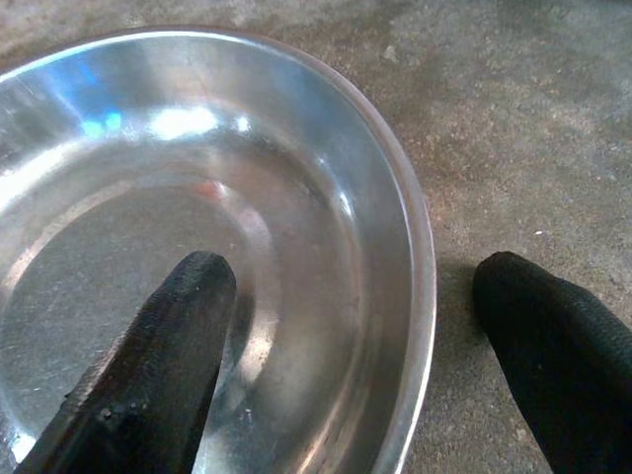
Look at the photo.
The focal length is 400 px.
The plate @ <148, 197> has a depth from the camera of 0.136 meters.
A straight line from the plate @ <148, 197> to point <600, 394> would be 0.130 meters long.
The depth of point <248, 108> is 0.136 meters.
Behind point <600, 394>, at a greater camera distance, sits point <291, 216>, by 0.065 meters.
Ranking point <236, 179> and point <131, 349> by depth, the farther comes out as point <236, 179>.
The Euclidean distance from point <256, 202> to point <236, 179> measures 0.012 meters.
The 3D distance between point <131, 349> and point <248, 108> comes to 0.095 meters.
